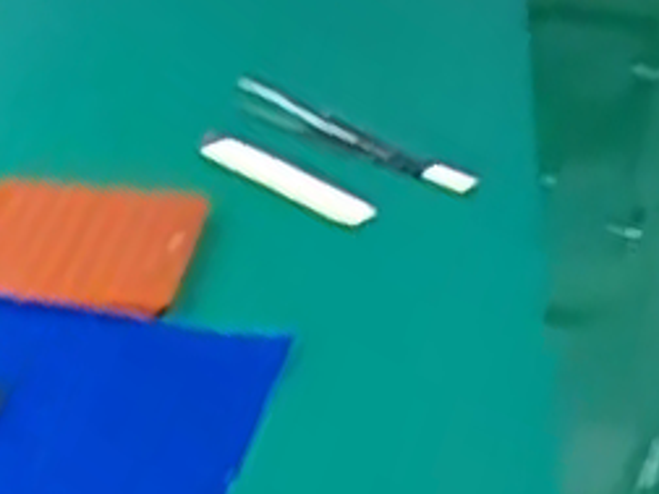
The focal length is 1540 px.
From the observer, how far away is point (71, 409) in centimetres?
49.3

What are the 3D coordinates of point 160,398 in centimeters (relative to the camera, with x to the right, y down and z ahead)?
(-5.5, 5.0, 50.3)

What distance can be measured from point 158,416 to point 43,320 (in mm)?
67

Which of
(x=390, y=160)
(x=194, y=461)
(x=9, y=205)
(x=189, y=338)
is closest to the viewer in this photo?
(x=194, y=461)

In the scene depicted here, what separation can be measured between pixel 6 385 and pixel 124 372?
0.039m

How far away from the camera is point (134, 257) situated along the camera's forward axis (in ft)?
1.845

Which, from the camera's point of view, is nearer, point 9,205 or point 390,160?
point 9,205

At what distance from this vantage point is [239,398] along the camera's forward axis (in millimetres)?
509

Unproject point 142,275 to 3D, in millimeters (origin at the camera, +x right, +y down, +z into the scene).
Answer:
(-67, 10, 555)

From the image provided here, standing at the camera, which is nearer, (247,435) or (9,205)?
(247,435)

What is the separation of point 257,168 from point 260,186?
0.062 ft

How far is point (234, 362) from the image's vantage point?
1.718 ft

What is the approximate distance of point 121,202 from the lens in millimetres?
596

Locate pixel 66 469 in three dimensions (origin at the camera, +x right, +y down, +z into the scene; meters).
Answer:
(-0.081, 0.068, 0.471)

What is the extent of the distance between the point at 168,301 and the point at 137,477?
101 mm

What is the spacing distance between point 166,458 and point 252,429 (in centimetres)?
3.4

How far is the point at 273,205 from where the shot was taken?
2.071 feet

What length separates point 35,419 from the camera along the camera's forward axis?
48.9 cm

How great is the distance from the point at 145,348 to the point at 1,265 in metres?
0.074

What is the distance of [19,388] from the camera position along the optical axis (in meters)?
0.499

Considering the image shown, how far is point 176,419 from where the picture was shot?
0.497 metres

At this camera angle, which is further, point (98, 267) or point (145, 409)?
point (98, 267)

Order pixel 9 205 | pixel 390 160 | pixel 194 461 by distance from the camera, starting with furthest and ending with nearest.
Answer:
1. pixel 390 160
2. pixel 9 205
3. pixel 194 461
